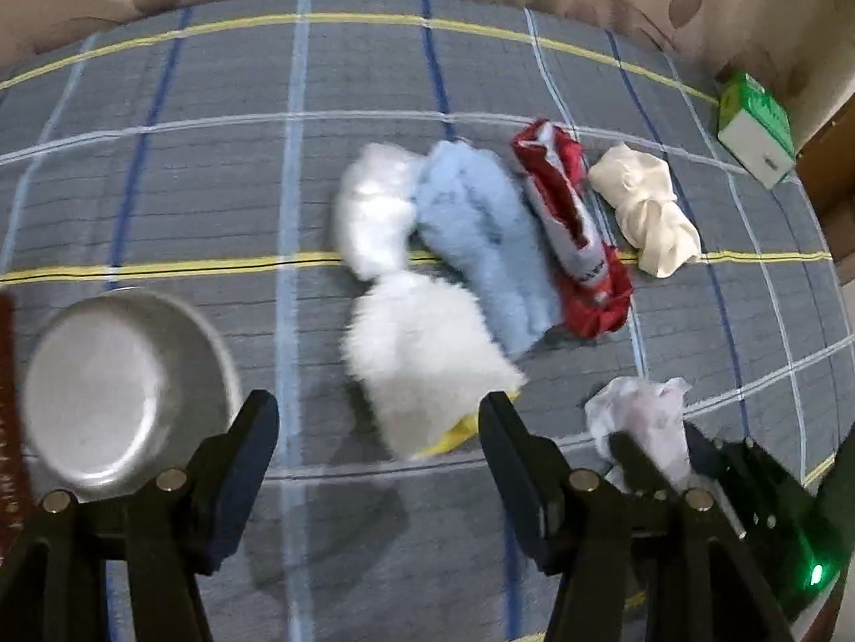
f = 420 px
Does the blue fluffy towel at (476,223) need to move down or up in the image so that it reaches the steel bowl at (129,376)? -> Down.
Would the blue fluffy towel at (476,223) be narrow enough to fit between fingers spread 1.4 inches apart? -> Nope.
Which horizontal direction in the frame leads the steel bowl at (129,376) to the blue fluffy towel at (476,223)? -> Right.
